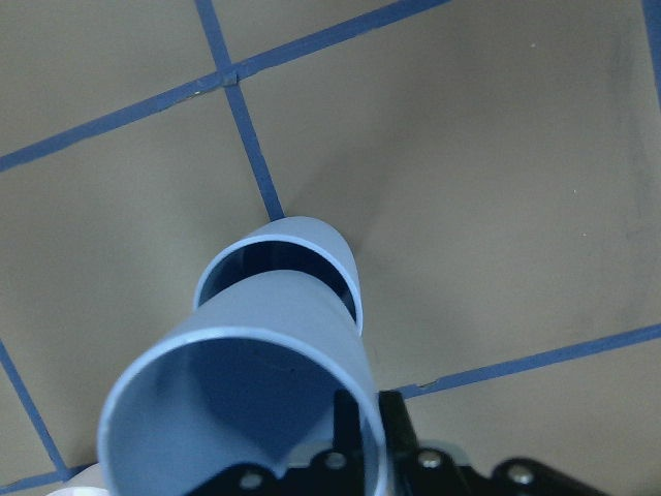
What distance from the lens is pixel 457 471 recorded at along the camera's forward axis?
110 mm

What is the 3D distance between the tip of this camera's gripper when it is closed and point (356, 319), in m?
0.10

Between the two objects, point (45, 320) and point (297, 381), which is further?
point (45, 320)

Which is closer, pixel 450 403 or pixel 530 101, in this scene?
pixel 530 101

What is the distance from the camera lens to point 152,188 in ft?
1.03

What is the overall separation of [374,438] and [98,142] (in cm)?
27.0

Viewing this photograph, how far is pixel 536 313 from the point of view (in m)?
0.31

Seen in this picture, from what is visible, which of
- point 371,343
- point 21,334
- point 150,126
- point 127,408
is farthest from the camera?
point 21,334

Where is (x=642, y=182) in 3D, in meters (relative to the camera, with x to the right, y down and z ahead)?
(0.185, -0.040, 0.285)

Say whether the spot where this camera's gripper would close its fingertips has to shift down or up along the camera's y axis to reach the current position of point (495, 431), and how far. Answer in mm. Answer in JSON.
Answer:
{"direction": "down", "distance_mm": 69}

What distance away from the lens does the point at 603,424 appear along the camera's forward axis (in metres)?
0.33

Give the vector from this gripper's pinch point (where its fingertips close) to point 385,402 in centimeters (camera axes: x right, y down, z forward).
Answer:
(0.4, -1.1, -1.3)

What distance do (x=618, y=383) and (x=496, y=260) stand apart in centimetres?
12.0

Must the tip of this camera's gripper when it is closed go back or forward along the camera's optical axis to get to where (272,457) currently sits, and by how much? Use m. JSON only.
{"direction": "forward", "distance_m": 0.021}

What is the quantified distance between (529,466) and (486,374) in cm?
23.1

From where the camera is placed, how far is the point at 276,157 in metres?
0.30

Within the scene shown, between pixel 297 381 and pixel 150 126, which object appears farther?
pixel 150 126

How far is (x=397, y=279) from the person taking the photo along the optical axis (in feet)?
1.03

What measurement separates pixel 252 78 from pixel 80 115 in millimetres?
115

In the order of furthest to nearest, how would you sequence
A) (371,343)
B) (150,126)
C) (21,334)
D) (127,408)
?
(21,334)
(371,343)
(150,126)
(127,408)

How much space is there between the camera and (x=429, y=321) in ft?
1.05

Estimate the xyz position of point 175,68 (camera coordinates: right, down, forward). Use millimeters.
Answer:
(-96, -111, 293)

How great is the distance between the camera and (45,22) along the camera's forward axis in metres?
0.29

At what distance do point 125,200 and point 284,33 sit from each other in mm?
149

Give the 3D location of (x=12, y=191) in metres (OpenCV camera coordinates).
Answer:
(-0.217, -0.039, 0.324)

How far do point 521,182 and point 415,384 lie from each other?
0.498 ft

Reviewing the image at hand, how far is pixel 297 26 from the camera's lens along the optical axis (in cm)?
28.0
